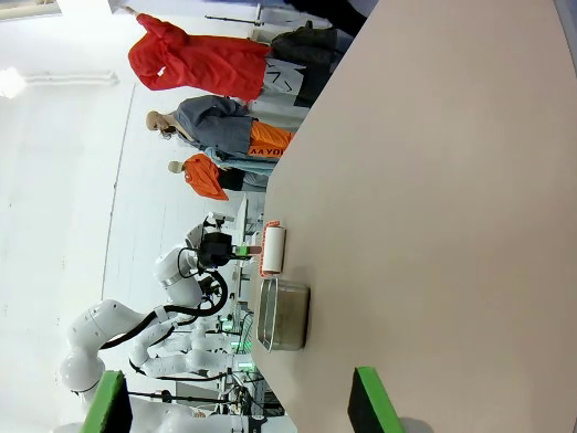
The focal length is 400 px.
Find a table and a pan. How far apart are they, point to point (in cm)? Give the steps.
Table: at (446, 220), depth ≈ 27.5 cm
Pan: at (285, 314), depth ≈ 62.1 cm
Difference across the image ≈ 13.8 cm
Depth difference = 62.1 − 27.5 = 34.6 cm
Total distance = √(difference across the image² + depth difference²) = √(13.8² + 34.6²) = 37.3 cm
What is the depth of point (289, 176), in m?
0.941
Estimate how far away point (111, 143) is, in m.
4.591
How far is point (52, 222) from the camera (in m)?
4.338
